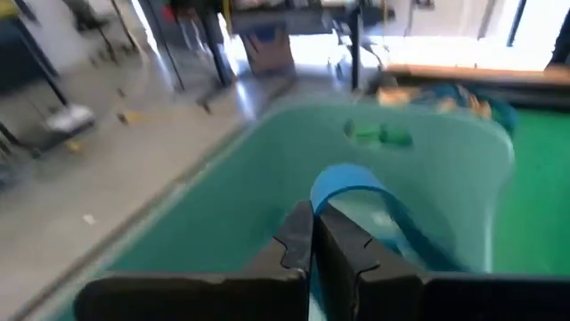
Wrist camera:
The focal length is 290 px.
point x=437, y=94 distance from viewpoint: 0.40m
point x=342, y=103 or point x=209, y=60 farther away: Point x=209, y=60
viewer distance to point x=77, y=51: 3.44m
point x=124, y=82 depth estimate: 3.45m
